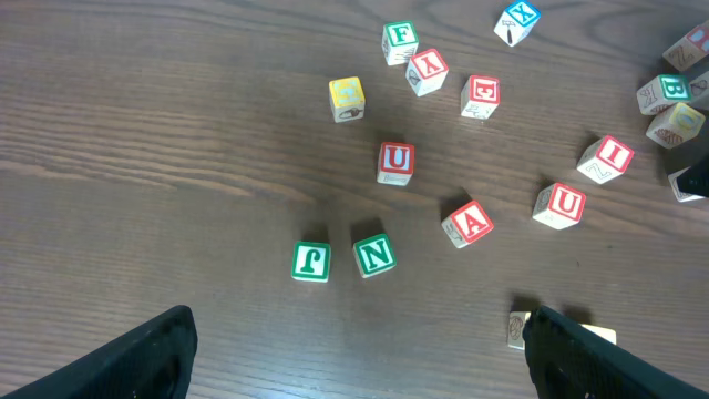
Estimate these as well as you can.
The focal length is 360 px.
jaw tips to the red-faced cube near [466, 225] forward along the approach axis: 204mm
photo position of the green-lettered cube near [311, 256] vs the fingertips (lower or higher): higher
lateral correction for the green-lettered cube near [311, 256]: left
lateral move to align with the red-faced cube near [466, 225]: right 97mm
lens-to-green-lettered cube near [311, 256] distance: 302mm
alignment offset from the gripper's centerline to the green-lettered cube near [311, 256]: left 38mm / down 103mm
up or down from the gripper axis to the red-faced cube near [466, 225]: down
